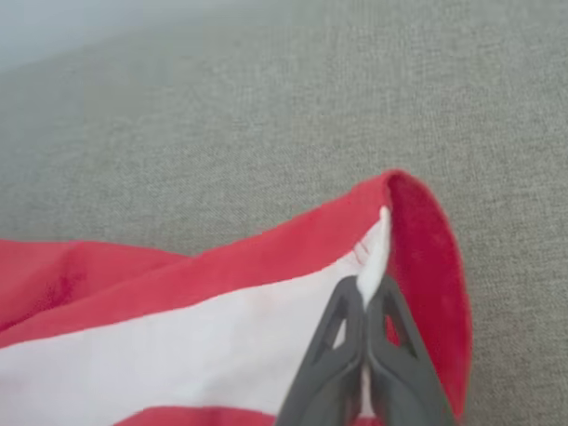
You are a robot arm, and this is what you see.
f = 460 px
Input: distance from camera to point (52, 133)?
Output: ~28.2 cm
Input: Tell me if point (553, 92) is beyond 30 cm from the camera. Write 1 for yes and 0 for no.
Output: 0
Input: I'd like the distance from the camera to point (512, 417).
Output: ~11.5 cm
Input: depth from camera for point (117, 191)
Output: ~23.1 cm
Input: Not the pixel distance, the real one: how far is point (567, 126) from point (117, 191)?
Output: ~19.4 cm
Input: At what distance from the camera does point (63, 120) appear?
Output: ~28.6 cm
